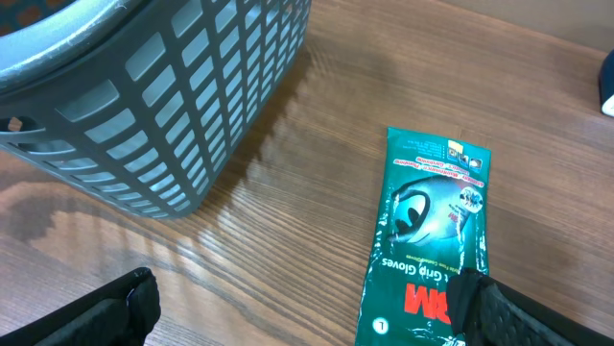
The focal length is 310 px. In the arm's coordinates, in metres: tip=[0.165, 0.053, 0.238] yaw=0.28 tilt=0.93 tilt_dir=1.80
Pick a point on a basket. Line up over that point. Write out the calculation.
Basket: at (141, 83)
Where the gripper would land: (291, 318)
Error right in the picture ≈ -0.087 m
Error up in the picture ≈ 0.104 m
Picture right, in the arm's axes = (cos(yaw), sin(yaw)) = (cos(0.28), sin(0.28)) = (0.961, 0.276)
Picture up, in the arm's axes = (-sin(yaw), cos(yaw)) = (-0.276, 0.961)
Move = error right * picture right + error up * picture up = -0.087 * (0.961, 0.276) + 0.104 * (-0.276, 0.961) = (-0.112, 0.076) m
Goal = tip + move = (0.165, 0.053) + (-0.112, 0.076) = (0.053, 0.129) m
Distance to move = sqrt((-0.112)^2 + 0.076^2) = 0.135 m
Lined up before the move (within 0.02 m)? 0.135 >= 0.02, so no
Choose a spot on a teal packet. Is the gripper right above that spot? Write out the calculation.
Teal packet: at (429, 239)
Where the gripper would land: (291, 318)
Error right in the picture ≈ 0.155 m
Error up in the picture ≈ 0.081 m
Picture right, in the arm's axes = (cos(yaw), sin(yaw)) = (cos(0.28), sin(0.28)) = (0.961, 0.276)
Picture up, in the arm's axes = (-sin(yaw), cos(yaw)) = (-0.276, 0.961)
Move = error right * picture right + error up * picture up = 0.155 * (0.961, 0.276) + 0.081 * (-0.276, 0.961) = (0.127, 0.121) m
Goal = tip + move = (0.165, 0.053) + (0.127, 0.121) = (0.292, 0.174) m
Distance to move = sqrt(0.127^2 + 0.121^2) = 0.175 m
Lined up (within 0.02 m)? 0.175 >= 0.02, so no
